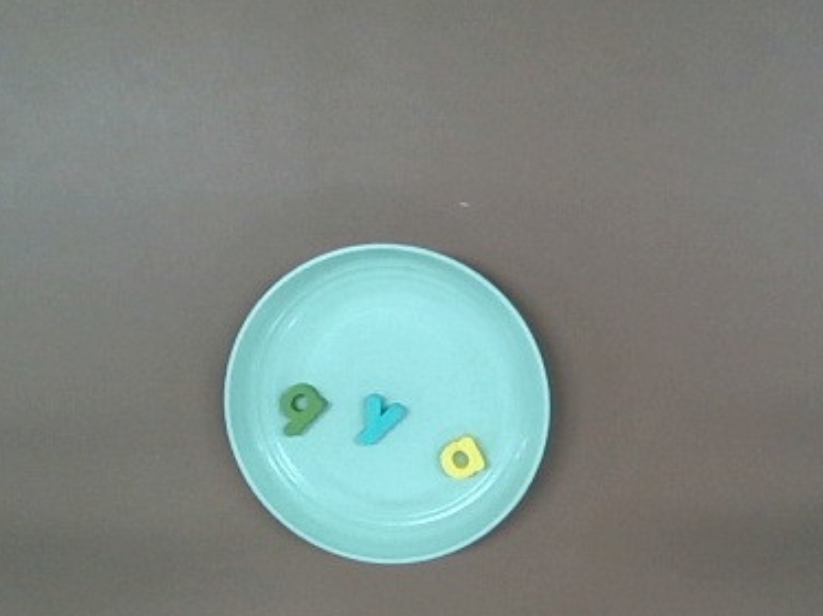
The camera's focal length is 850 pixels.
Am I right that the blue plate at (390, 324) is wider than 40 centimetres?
No

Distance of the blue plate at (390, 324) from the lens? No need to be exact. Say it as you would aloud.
Fifty-three centimetres

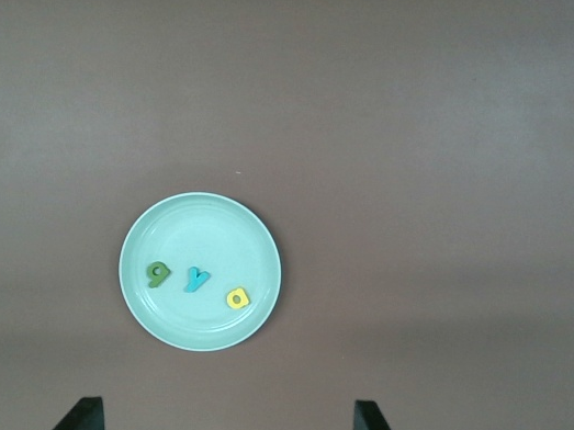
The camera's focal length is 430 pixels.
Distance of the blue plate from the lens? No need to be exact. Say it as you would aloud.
Fifty-four centimetres

